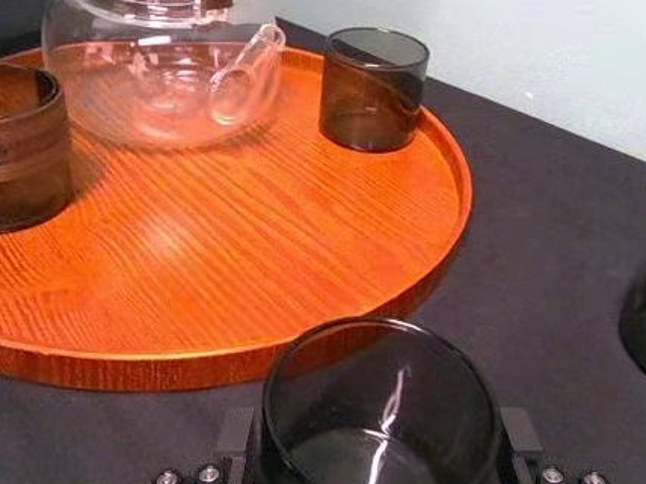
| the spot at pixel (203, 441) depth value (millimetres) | 211 |
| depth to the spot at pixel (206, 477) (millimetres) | 153 |
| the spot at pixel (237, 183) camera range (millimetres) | 341 |
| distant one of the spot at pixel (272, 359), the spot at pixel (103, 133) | spot at pixel (103, 133) |
